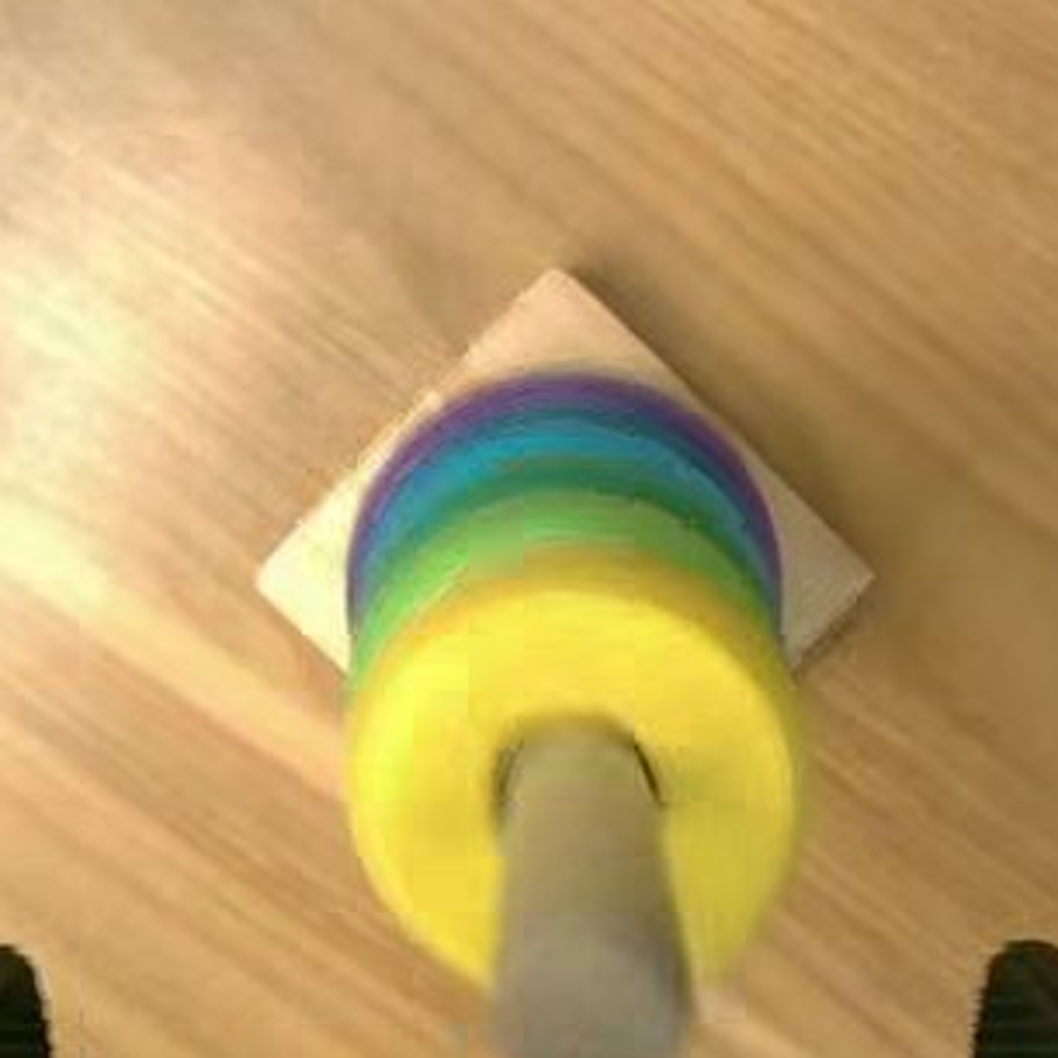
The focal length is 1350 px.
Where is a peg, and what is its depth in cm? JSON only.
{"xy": [587, 955], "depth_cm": 9.2}
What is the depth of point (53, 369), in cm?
27.2
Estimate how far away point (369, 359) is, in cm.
26.9
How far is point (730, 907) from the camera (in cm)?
13.9
